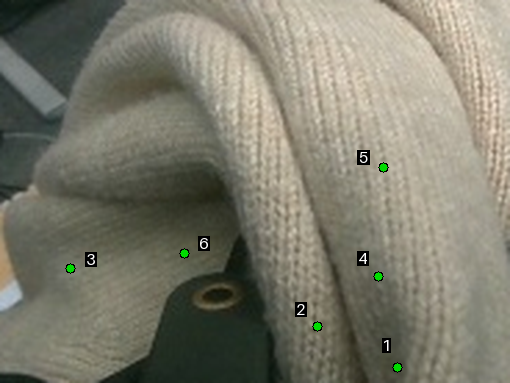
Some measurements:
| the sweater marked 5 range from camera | 7 centimeters |
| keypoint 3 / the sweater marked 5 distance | 7 centimeters |
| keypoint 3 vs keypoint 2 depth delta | 5 centimeters |
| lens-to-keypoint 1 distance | 7 centimeters |
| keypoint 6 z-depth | 11 centimeters |
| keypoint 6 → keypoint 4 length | 5 centimeters |
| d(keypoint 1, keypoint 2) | 1 centimeter |
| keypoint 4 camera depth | 7 centimeters |
